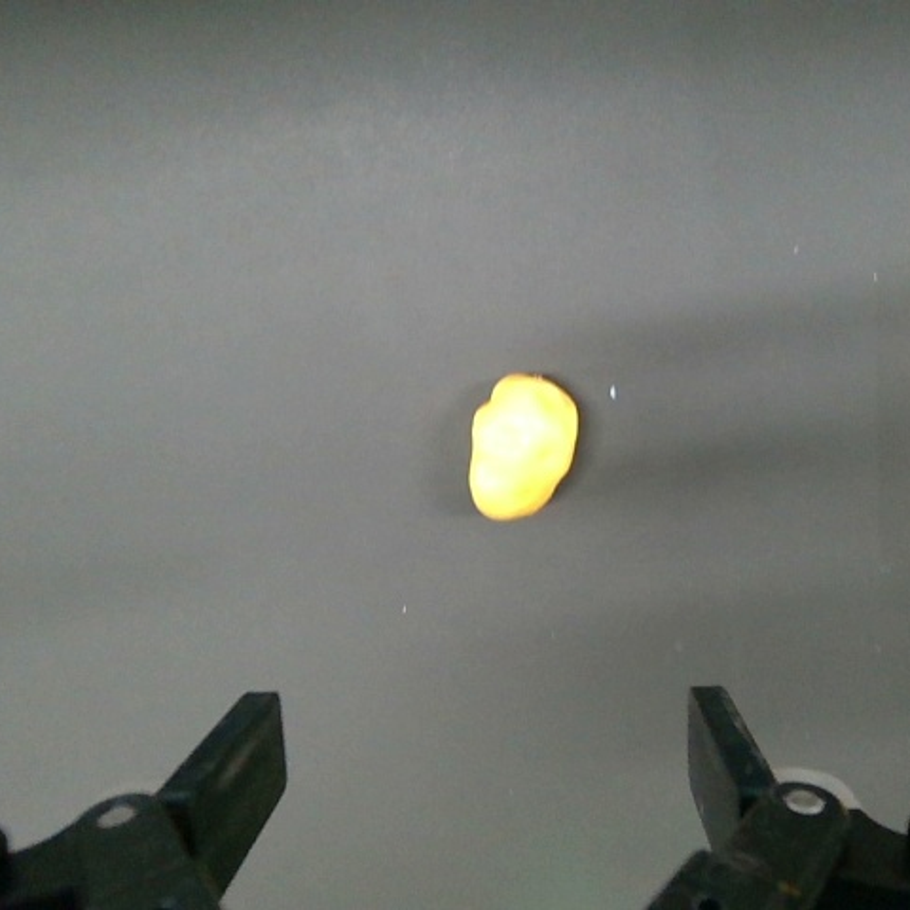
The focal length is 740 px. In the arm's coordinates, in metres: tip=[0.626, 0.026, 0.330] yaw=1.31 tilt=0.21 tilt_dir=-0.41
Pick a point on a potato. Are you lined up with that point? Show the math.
Potato: at (522, 448)
Where the gripper would land: (532, 426)
Error right in the picture ~ -0.006 m
Error up in the picture ~ -0.013 m
Picture right, in the arm's axes = (cos(yaw), sin(yaw)) = (cos(1.31), sin(1.31)) = (0.258, 0.966)
Picture up, in the arm's axes = (-sin(yaw), cos(yaw)) = (-0.966, 0.258)
Move = error right * picture right + error up * picture up = -0.006 * (0.258, 0.966) + (-0.013) * (-0.966, 0.258) = (0.011, -0.009) m
New position = tip + move = (0.626, 0.026) + (0.011, -0.009) = (0.637, 0.017) m
Length of the move = sqrt(0.011**2 + (-0.009)**2) = 0.014 m
Lined up (within 0.02 m)? 0.014 < 0.02, so yes
